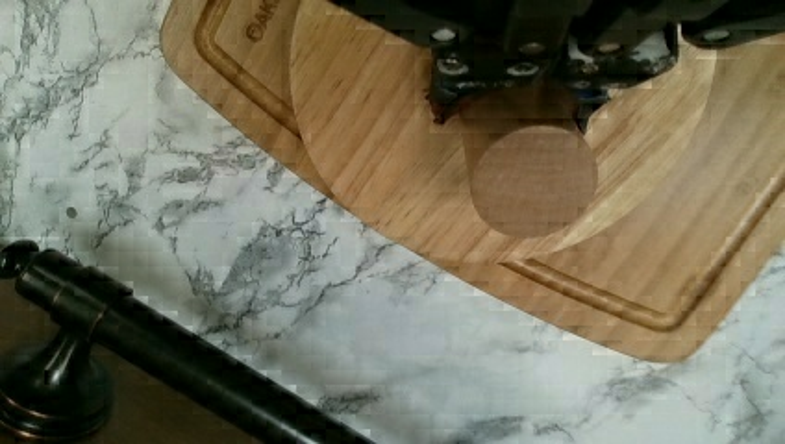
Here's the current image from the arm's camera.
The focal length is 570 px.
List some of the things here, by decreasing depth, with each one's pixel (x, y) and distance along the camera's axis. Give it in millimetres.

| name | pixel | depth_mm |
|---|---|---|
| wooden cutting board | [656, 282] | 271 |
| black metal towel bar | [54, 391] | 228 |

